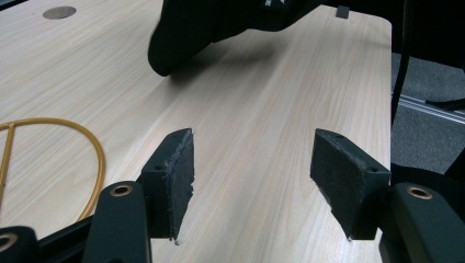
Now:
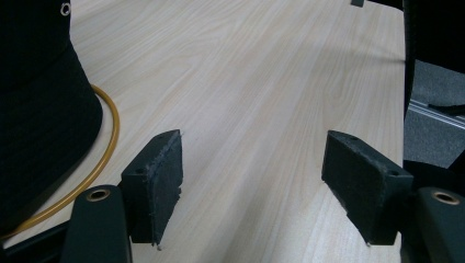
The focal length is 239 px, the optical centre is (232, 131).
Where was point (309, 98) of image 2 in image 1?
[295, 122]
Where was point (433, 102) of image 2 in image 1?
[430, 98]
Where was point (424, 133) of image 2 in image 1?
[424, 130]
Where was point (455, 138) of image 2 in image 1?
[455, 133]
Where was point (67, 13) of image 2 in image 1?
moved
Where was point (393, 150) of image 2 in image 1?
hidden
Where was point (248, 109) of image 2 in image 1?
[234, 139]
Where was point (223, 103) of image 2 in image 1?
[208, 135]
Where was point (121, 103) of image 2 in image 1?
[107, 142]
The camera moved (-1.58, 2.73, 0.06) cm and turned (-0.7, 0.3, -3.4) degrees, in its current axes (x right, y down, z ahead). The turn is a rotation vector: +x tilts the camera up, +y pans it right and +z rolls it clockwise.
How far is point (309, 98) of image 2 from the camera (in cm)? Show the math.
Match in image 1: (295, 122)
Lens distortion: small
Corrected for the turn = (295, 122) rotated by (0.7, -0.3, 3.4) degrees = (294, 123)
Disparity in y = 123 − 98 = 25 px
Pixels from centre = 123 − 131 = -8 px
Depth = (focal length × move down − pixels from centre × move ahead) / disparity = (239 × 2.73 − (-8) × 0.06) / 25 = (652.47 − (-0.48)) / 25 = 652.95 / 25 = 26.1 cm
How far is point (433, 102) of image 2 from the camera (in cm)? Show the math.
Match in image 1: (430, 98)
Lens distortion: small
Corrected for the turn = (430, 98) rotated by (0.7, -0.3, 3.4) degrees = (430, 107)
Disparity in y = 107 − 102 = 5 px, too small to triangulate
Estimated depth ≈ 133.9 cm
